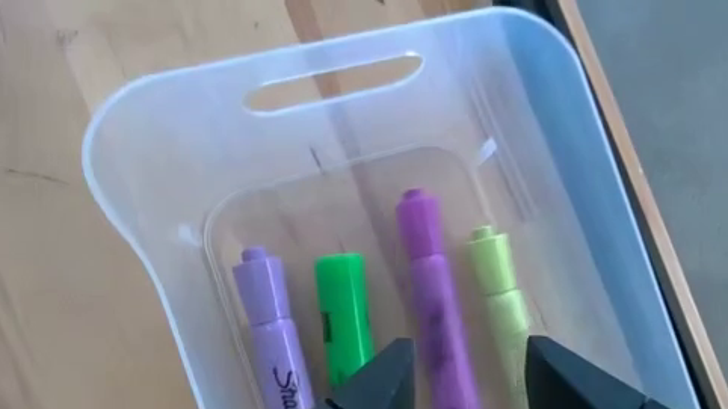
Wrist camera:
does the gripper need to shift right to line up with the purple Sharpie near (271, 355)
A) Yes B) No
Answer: B) No
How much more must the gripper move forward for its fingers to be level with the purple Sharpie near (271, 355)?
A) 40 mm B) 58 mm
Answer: B) 58 mm
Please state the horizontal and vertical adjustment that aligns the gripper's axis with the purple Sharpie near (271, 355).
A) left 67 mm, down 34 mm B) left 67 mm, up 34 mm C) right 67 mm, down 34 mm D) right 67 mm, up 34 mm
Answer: A) left 67 mm, down 34 mm
